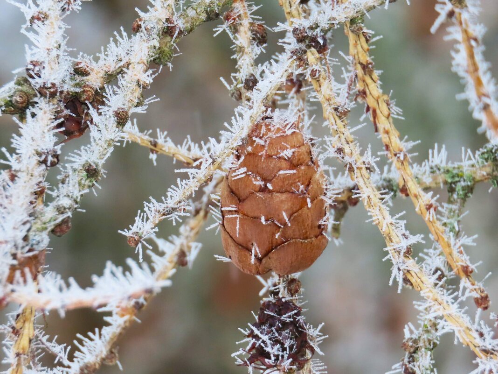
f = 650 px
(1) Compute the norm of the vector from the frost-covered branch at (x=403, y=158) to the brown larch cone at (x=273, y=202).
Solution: ~2.6 centimetres
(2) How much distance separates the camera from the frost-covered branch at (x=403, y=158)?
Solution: ~11.6 centimetres
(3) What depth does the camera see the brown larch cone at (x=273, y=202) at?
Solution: ~10.9 centimetres
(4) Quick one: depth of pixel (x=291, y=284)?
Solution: ~12.0 centimetres
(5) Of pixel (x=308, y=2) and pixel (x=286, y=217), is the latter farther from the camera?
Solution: no
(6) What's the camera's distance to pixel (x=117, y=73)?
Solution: ~11.1 centimetres
